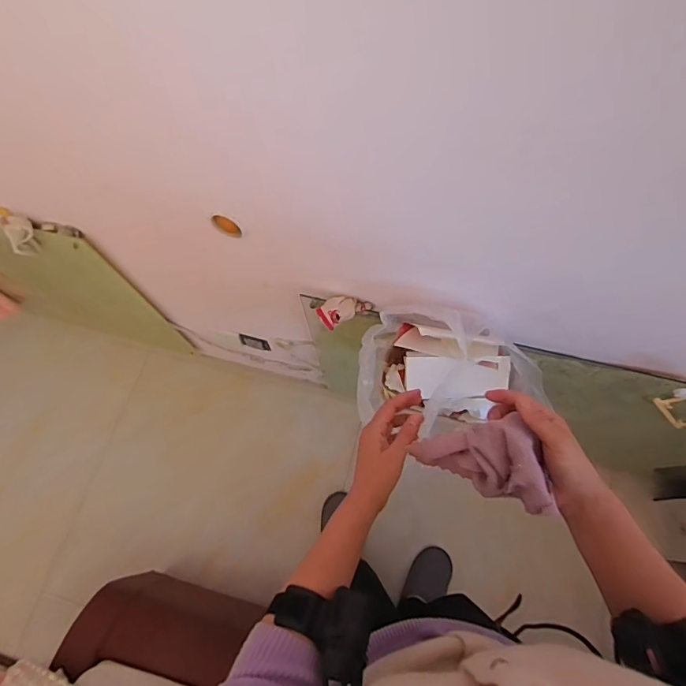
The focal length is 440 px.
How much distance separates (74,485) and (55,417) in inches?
9.55

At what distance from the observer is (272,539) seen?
1645 millimetres

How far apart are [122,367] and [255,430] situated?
1.824ft

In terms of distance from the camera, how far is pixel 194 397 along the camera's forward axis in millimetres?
1638

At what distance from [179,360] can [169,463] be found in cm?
37.1

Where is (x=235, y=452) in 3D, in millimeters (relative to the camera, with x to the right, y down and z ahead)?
(-406, 412, 1670)

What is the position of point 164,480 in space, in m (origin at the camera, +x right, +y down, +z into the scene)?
(-0.642, 0.495, 1.592)

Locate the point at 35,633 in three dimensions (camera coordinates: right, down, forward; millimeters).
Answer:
(-951, 899, 1370)

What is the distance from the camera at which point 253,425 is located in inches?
66.07

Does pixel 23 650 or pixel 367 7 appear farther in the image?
pixel 23 650

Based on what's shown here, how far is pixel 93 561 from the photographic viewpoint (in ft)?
4.820

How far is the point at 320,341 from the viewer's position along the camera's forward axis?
40.75 inches

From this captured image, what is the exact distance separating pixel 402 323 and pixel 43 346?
54.38 inches

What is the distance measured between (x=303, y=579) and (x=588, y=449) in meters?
1.329

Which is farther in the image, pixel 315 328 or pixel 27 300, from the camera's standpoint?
pixel 27 300

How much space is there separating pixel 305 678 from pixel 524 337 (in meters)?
0.607

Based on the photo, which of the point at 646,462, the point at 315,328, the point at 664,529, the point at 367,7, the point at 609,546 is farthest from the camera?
the point at 646,462

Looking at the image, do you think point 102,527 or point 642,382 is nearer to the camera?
point 642,382

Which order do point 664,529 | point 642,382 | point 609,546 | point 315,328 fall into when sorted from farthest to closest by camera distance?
1. point 664,529
2. point 315,328
3. point 642,382
4. point 609,546

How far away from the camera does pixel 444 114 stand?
694 mm

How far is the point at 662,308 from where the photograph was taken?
2.130ft

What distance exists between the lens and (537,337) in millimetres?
769

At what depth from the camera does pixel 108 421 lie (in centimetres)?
160.2
